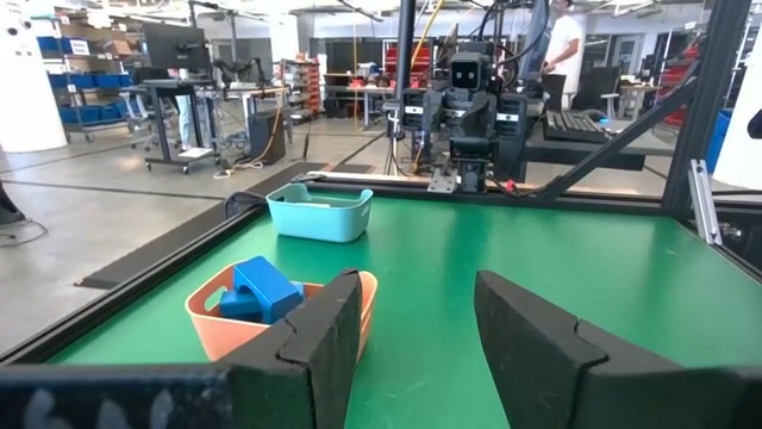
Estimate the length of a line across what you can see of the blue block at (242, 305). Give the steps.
Physical size ≈ 3.5 cm
Edges: (219, 303), (259, 307)
Size in the image = √((259 - 219)² + (307 - 303)²) = 40 px
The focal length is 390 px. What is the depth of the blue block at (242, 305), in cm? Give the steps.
Depth = focal length · physical size / size in the image = 390 · 3.5 / 40 = 34.1 cm
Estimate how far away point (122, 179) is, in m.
3.531
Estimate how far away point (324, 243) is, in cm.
50.7
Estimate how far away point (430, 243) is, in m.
0.484
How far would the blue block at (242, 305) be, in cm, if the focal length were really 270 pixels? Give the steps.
Depth = focal length · physical size / size in the image = 270 · 3.5 / 40 = 23.6 cm
